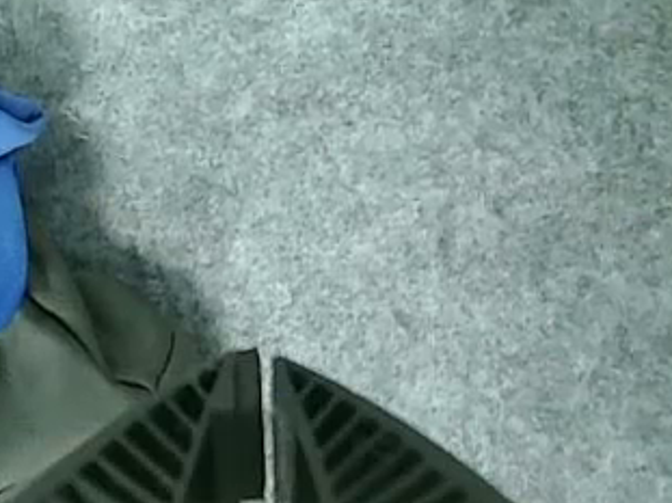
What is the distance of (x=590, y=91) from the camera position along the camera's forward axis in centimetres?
24.8

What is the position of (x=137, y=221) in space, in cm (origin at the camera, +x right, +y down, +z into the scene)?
(-5.3, -0.8, 25.9)

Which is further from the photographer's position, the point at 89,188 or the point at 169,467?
the point at 89,188

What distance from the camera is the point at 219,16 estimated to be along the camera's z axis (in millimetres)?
251

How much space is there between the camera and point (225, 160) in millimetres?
255

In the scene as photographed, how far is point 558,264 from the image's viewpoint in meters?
0.255

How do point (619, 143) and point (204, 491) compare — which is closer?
point (204, 491)

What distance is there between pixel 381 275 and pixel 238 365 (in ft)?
0.431

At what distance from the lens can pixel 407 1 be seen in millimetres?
248

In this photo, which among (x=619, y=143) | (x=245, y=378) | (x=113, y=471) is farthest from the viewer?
(x=619, y=143)

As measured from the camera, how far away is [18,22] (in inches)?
10.01

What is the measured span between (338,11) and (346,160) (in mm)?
38

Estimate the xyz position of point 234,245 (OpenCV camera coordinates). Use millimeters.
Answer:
(-27, -2, 258)

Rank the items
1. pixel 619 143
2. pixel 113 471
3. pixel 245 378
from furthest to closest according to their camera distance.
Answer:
pixel 619 143, pixel 245 378, pixel 113 471

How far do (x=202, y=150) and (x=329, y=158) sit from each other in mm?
34

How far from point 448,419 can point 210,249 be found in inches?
3.06

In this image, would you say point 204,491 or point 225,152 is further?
point 225,152

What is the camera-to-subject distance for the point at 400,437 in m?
0.113

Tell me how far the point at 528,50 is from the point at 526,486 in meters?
0.115

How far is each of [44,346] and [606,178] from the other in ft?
0.476

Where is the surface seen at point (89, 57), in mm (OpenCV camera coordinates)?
(-65, -51, 254)

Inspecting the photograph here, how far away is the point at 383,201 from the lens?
0.255 m

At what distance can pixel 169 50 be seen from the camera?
0.828 ft
